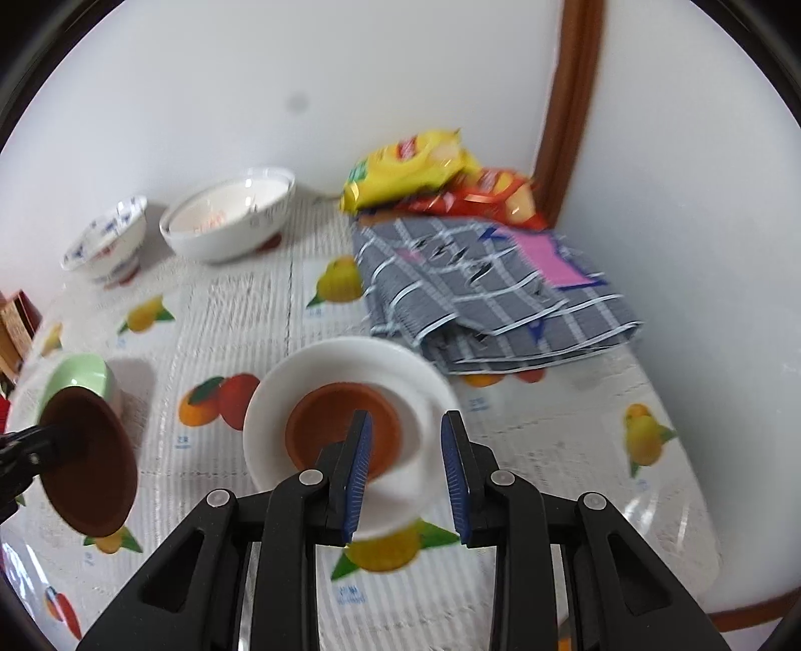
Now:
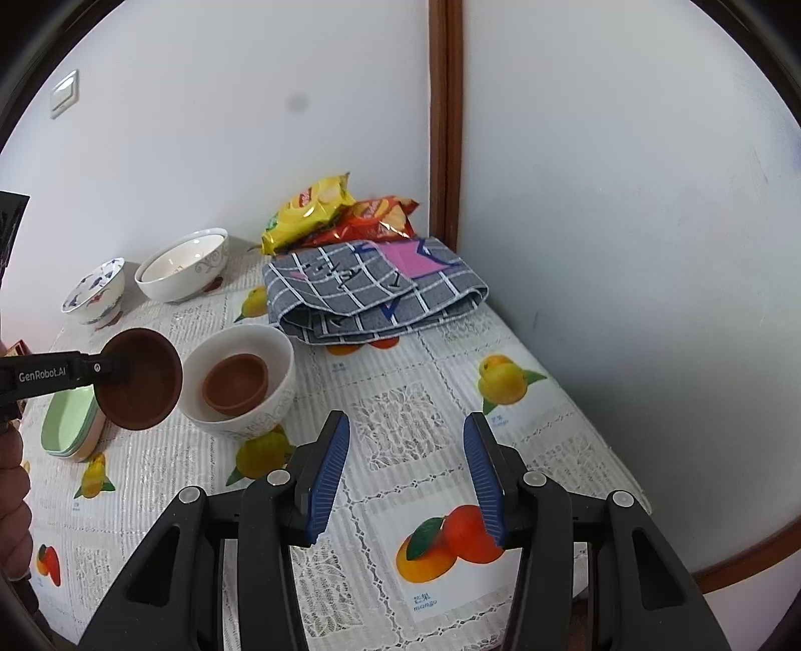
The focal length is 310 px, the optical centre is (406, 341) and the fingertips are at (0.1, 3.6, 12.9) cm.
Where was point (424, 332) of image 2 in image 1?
[570, 365]
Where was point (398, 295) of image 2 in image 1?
[547, 313]
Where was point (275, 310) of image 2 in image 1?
[408, 321]
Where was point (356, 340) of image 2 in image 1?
[500, 370]
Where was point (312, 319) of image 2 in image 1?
[445, 333]
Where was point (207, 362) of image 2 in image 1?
[293, 390]
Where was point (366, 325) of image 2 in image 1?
[513, 350]
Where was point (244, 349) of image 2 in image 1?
[353, 372]
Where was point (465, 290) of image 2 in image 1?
[626, 323]
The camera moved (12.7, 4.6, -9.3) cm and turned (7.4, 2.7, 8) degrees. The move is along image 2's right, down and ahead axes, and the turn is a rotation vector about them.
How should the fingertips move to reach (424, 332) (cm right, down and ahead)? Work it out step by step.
Same point in image 1: (570, 365)
Lens distortion: too large to triangulate
Depth by eye ≈ 36.3 cm
Right of the camera = (x − centre x) × depth / focal length = (424 − 406) × 36.3 / 310 = 2.1 cm
Down from the camera = (y − centre y) × depth / focal length = (332 − 341) × 36.3 / 310 = -1.1 cm
Offset = (right, down, depth) − fingertips = (2.1, -1.1, 36.3) − (0.1, 3.6, 12.9) = (2.0, -4.7, 23.4) cm
Between the fingers? no
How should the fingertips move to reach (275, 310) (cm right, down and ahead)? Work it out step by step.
Same point in image 1: (408, 321)
Lens distortion: too large to triangulate
Depth by eye ≈ 30.5 cm
Right of the camera ≈ -13.9 cm
Down from the camera ≈ -3.3 cm
Offset = (right, down, depth) − fingertips = (-13.9, -3.3, 30.5) − (0.1, 3.6, 12.9) = (-14.0, -6.9, 17.6) cm
Between the fingers? no
